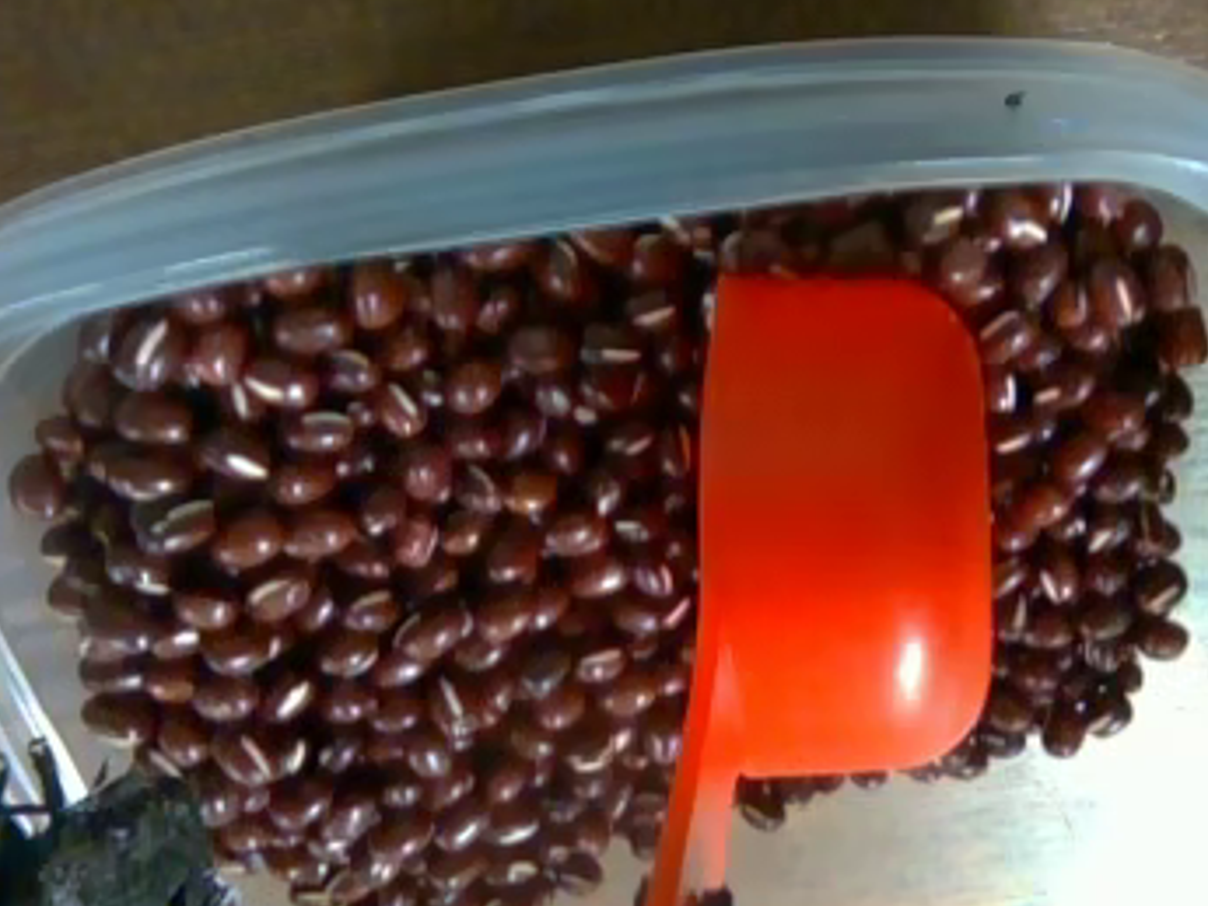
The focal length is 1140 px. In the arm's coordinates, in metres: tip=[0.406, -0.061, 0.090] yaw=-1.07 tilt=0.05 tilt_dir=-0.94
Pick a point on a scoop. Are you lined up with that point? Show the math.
Scoop: at (838, 683)
Going straight down, the gripper lands at: (760, 709)
Offset right in the image ≈ 0.008 m
Offset up in the image ≈ 0.002 m
Image right, in the arm's axes = (cos(yaw), sin(yaw)) = (cos(-1.07), sin(-1.07)) = (0.480, -0.877)
Image up, in the arm's axes = (-sin(yaw), cos(yaw)) = (0.877, 0.480)
Move = offset right × image right + offset up × image up = 0.008 × (0.480, -0.877) + 0.002 × (0.877, 0.480) = (0.006, -0.006) m
Goal = tip + move = (0.406, -0.061) + (0.006, -0.006) = (0.412, -0.067) m
Distance to move = √(0.006² + (-0.006)²) = 0.008 m
Lined up (within 0.02 m)? 0.008 < 0.02, so yes
